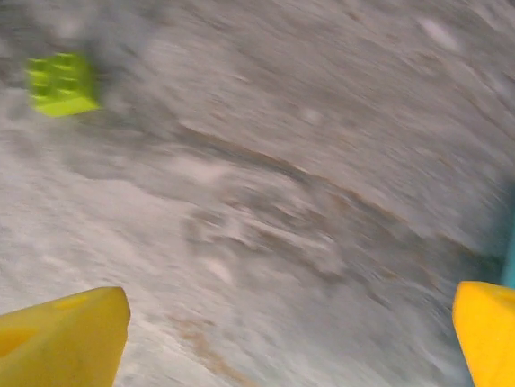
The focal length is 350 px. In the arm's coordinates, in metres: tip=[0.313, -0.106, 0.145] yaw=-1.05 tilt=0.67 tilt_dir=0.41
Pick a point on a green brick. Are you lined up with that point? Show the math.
Green brick: pixel (61, 84)
Spot straight below the gripper: (271, 273)
Gap right in the image ≈ -0.129 m
Gap up in the image ≈ 0.112 m
Image right, in the arm's axes = (cos(yaw), sin(yaw)) = (cos(-1.05), sin(-1.05)) = (0.498, -0.867)
Image up, in the arm's axes = (-sin(yaw), cos(yaw)) = (0.867, 0.498)
Move = gap right × image right + gap up × image up = -0.129 × (0.498, -0.867) + 0.112 × (0.867, 0.498) = (0.033, 0.168) m
New position = tip + move = (0.313, -0.106) + (0.033, 0.168) = (0.346, 0.062) m
Length of the move = √(0.033² + 0.168²) = 0.171 m
Lined up (within 0.02 m)? 0.171 ≥ 0.02, so no
